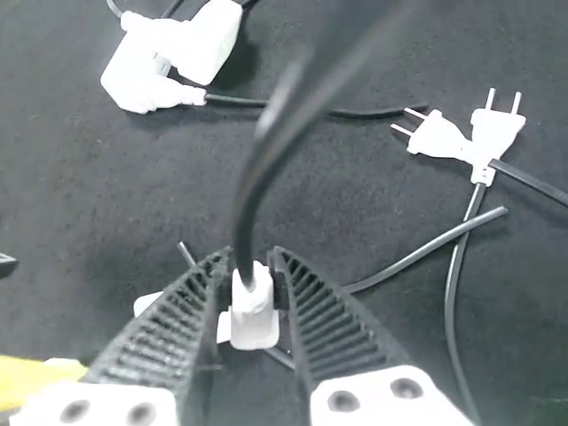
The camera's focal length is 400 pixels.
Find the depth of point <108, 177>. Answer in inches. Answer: Depth: 9.7 inches.
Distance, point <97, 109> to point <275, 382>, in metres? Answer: Roughly 0.202 metres.
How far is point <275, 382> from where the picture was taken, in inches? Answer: It's 7.6 inches away.
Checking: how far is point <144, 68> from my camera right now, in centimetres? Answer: The depth is 23.8 centimetres.
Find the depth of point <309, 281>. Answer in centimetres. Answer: 11.3 centimetres, roughly.
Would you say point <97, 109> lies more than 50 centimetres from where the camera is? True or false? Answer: false
